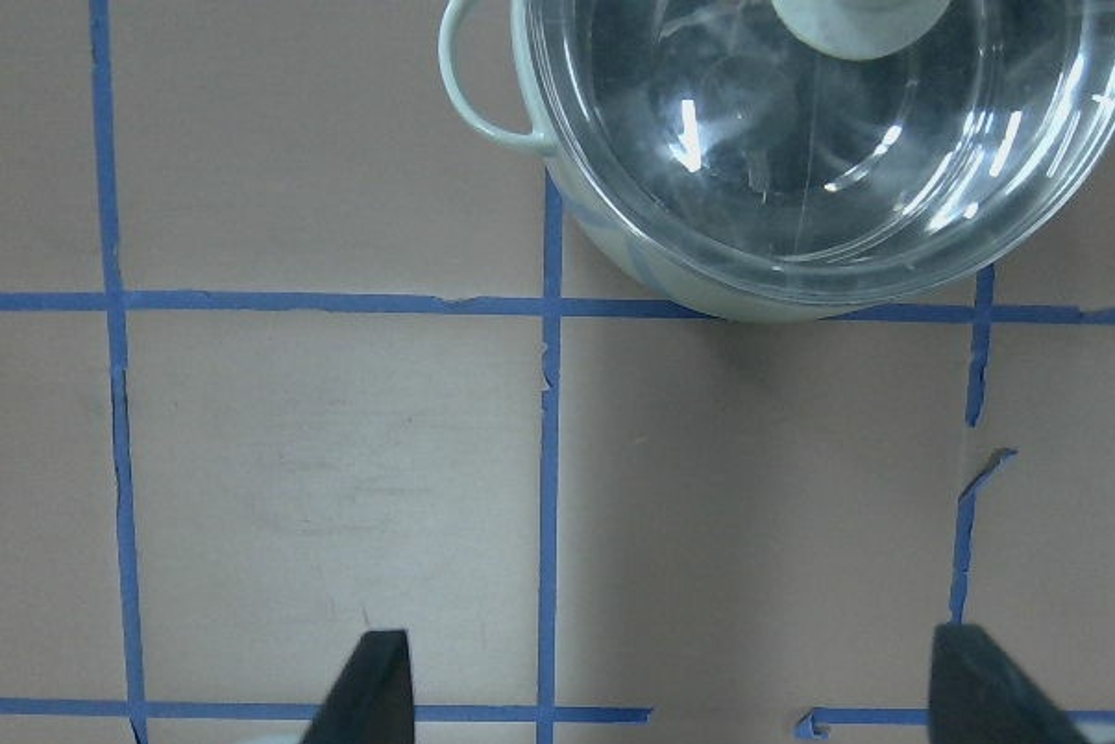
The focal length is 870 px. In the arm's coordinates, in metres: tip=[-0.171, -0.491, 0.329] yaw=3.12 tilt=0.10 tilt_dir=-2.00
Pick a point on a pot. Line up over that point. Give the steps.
Pot: at (773, 158)
Going straight down, the gripper lands at: (618, 442)
Gap right in the picture ≈ 0.079 m
Gap up in the picture ≈ 0.147 m
Picture right, in the arm's axes = (cos(yaw), sin(yaw)) = (cos(3.12), sin(3.12)) = (-1.000, 0.022)
Picture up, in the arm's axes = (-sin(yaw), cos(yaw)) = (-0.022, -1.000)
Move = gap right × picture right + gap up × picture up = 0.079 × (-1.000, 0.022) + 0.147 × (-0.022, -1.000) = (-0.082, -0.145) m
New position = tip + move = (-0.171, -0.491) + (-0.082, -0.145) = (-0.253, -0.636) m
Distance to move = √((-0.082)² + (-0.145)²) = 0.167 m
Lined up before the move (within 0.02 m)? 0.167 ≥ 0.02, so no
